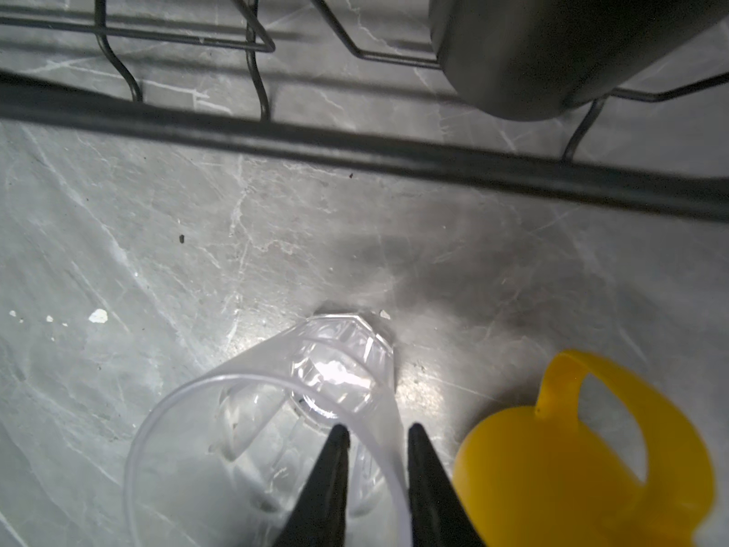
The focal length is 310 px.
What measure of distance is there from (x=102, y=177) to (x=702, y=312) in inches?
12.66

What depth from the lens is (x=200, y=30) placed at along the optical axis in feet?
0.512

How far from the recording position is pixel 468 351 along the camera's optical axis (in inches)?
6.33

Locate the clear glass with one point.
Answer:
(248, 425)

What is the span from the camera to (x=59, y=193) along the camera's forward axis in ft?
0.613

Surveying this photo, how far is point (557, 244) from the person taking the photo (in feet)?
0.479

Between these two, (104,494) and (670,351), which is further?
(104,494)

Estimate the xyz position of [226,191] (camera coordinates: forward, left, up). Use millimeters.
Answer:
(169, 75, 43)

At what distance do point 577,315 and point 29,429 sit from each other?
345 mm

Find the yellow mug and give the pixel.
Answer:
(556, 473)

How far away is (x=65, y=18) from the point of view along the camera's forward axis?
6.60 inches

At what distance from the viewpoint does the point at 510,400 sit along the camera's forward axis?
0.161 meters

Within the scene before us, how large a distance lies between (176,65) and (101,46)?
0.109 feet

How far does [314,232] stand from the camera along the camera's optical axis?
16.5 centimetres

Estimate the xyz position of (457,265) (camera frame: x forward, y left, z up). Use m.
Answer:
(0.155, -0.048, 0.004)

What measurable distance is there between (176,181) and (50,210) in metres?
0.086

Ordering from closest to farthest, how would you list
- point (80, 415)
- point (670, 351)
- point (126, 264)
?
point (670, 351)
point (126, 264)
point (80, 415)

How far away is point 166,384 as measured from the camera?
0.638 ft
